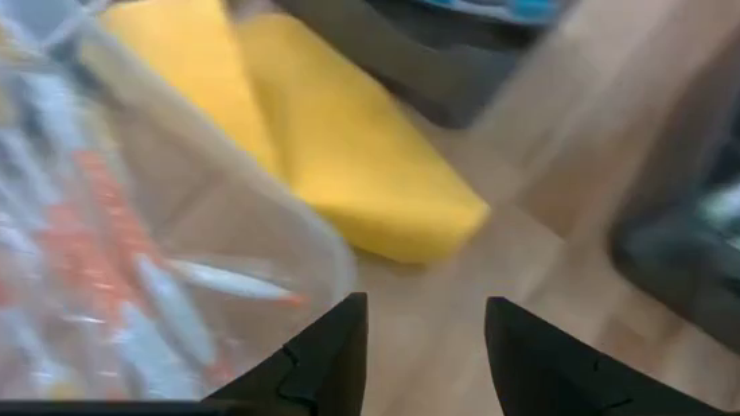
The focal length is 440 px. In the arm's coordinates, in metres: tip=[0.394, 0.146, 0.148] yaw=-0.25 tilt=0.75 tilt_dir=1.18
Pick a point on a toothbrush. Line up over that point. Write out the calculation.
Toothbrush: pixel (65, 237)
Spot straight below the gripper: (377, 377)
Offset right in the picture ≈ -0.143 m
Offset up in the picture ≈ 0.051 m
Picture right, in the arm's axes = (cos(yaw), sin(yaw)) = (cos(-0.25), sin(-0.25)) = (0.969, -0.247)
Picture up, in the arm's axes = (-sin(yaw), cos(yaw)) = (0.247, 0.969)
Move = offset right × picture right + offset up × picture up = -0.143 × (0.969, -0.247) + 0.051 × (0.247, 0.969) = (-0.126, 0.085) m
Goal = tip + move = (0.394, 0.146) + (-0.126, 0.085) = (0.268, 0.231) m
Distance to move = √((-0.126)² + 0.085²) = 0.152 m
Lined up before the move (within 0.02 m)? 0.152 ≥ 0.02, so no
